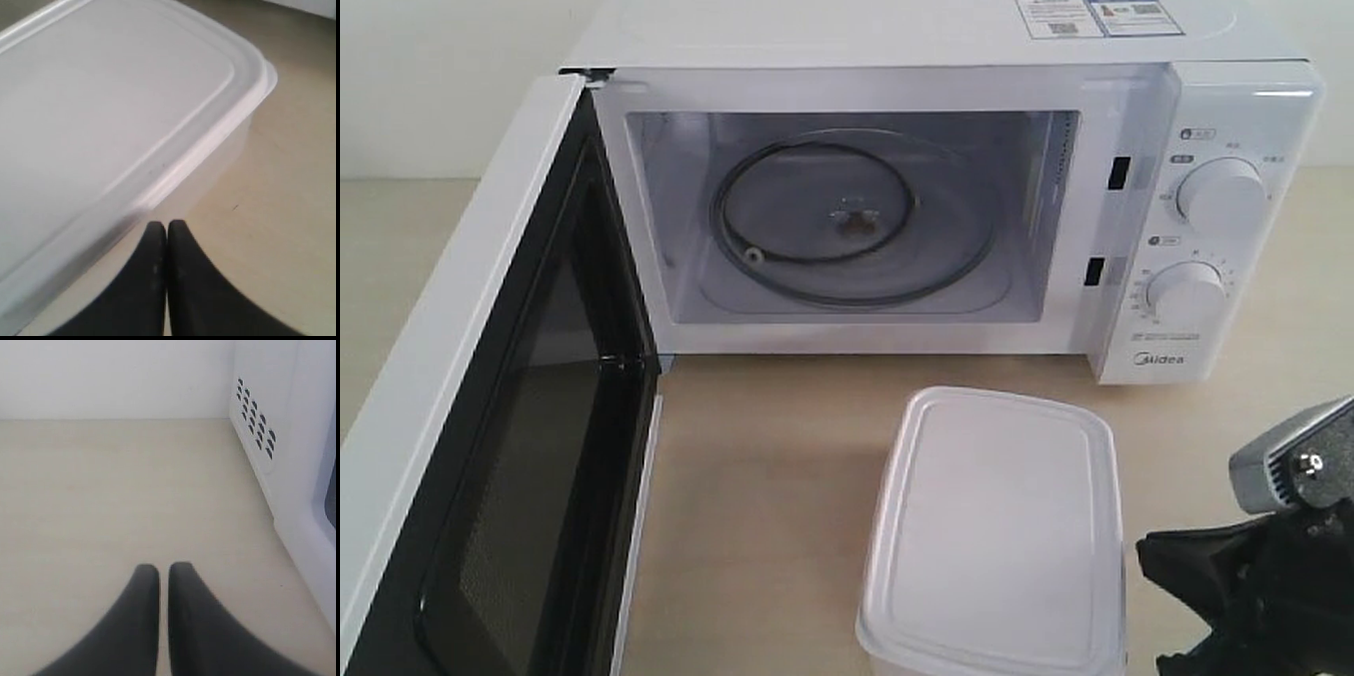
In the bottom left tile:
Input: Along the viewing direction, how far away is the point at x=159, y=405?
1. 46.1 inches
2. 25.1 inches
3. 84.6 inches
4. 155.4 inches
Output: 2
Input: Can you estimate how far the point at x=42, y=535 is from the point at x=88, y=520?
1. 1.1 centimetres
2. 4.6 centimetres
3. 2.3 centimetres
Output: 2
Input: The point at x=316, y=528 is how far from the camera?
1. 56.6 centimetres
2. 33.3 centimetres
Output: 2
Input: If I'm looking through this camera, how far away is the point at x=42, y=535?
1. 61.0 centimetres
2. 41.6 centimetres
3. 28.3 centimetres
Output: 2
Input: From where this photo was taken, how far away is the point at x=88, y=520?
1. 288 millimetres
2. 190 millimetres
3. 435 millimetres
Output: 3
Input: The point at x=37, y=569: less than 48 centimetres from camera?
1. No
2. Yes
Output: 2
